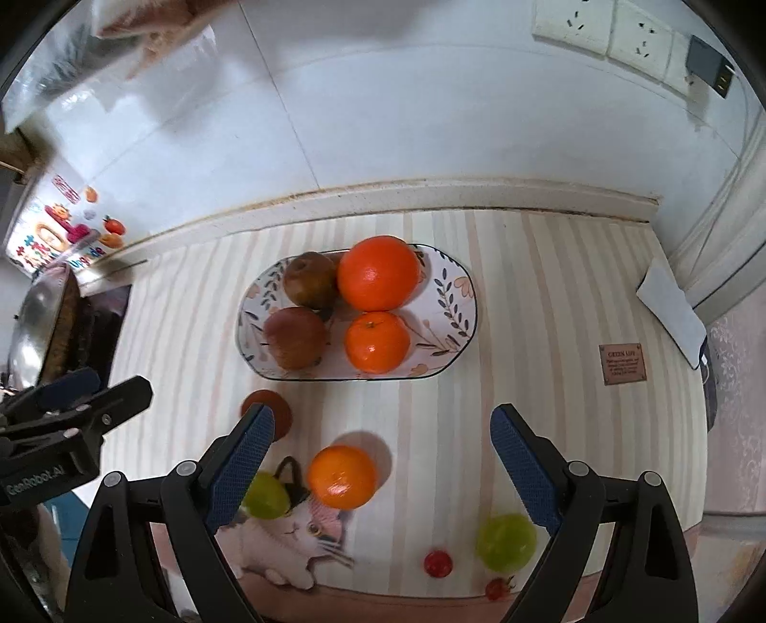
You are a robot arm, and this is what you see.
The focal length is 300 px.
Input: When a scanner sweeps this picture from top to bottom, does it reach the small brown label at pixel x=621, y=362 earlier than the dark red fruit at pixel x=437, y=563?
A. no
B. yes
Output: B
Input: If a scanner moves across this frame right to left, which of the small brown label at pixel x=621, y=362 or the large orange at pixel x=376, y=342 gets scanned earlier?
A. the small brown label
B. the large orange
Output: A
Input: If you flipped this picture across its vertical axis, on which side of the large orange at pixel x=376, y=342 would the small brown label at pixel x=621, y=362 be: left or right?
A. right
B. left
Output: B
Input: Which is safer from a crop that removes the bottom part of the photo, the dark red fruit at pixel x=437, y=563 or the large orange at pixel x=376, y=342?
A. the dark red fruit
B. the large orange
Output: B
